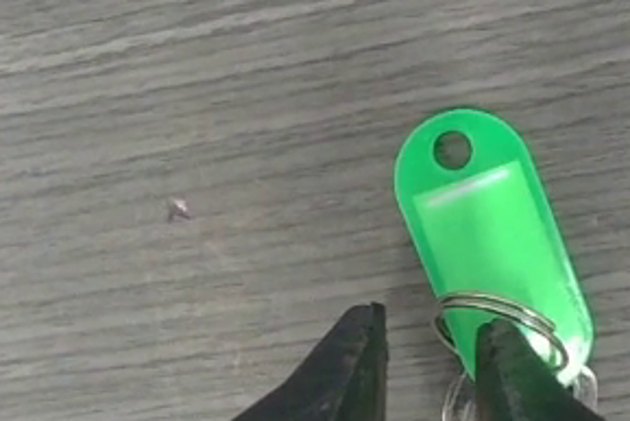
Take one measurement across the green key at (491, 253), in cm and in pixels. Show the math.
True span: about 2.2 cm
Opposite edges: (428, 277), (559, 229)
Span in pixels = sqrt((559 - 428)^2 + (277 - 229)^2) = 140 px
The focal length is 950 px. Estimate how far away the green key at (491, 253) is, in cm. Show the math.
Distance = focal length * true span / span in pixels = 950 * 2.2 / 140 = 14.9 cm
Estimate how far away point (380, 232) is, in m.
0.157
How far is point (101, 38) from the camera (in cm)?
15.5
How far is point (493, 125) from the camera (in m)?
0.147
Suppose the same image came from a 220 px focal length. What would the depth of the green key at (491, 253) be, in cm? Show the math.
Distance = focal length * true span / span in pixels = 220 * 2.2 / 140 = 3.5 cm
